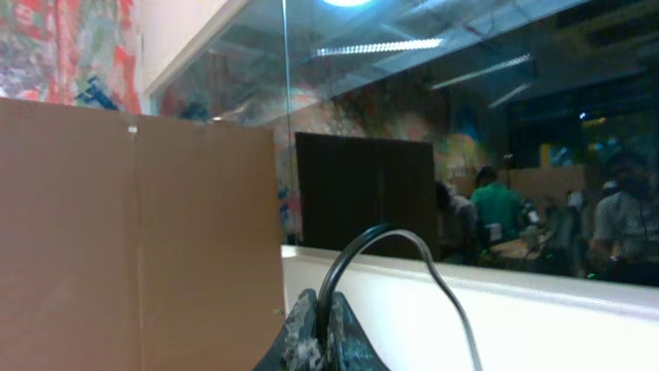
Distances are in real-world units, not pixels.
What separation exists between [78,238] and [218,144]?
0.378 metres

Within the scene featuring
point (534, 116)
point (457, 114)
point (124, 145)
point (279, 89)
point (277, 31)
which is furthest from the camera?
point (457, 114)

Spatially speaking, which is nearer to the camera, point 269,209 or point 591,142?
point 269,209

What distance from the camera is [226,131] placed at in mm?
911

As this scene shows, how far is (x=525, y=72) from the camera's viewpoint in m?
3.034

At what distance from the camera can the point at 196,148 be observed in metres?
0.859

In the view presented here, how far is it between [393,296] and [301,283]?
1.054 ft

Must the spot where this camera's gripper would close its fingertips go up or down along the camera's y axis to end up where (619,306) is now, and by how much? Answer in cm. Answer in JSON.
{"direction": "down", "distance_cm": 13.5}

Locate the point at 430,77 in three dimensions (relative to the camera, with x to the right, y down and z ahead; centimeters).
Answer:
(106.5, -108.9, 340.3)

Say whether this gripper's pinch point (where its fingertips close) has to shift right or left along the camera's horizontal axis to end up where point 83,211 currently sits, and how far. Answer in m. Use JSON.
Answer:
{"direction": "left", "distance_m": 0.515}

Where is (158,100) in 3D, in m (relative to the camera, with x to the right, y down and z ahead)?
(-1.061, -0.529, 2.093)

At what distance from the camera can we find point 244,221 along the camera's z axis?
934 millimetres

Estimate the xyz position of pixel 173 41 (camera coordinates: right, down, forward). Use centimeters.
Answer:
(-76.3, -71.2, 165.6)

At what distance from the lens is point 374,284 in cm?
77.4

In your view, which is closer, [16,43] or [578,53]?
[16,43]

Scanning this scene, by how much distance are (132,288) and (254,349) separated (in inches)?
15.02

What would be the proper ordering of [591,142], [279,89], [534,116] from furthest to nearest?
[534,116] > [591,142] > [279,89]

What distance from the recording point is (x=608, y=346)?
0.471m

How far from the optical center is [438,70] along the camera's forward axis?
11.339 feet

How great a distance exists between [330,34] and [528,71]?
2.222m

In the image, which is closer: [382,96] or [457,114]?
[382,96]

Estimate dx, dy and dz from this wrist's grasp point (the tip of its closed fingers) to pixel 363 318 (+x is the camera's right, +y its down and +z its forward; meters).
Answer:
(0.090, 0.286, 0.703)

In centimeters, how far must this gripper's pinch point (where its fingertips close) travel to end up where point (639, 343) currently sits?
57.8

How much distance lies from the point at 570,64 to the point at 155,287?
3.387m

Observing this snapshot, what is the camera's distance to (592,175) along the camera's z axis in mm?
2509

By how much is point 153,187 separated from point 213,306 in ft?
1.124

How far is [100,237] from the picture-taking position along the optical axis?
72.0 cm
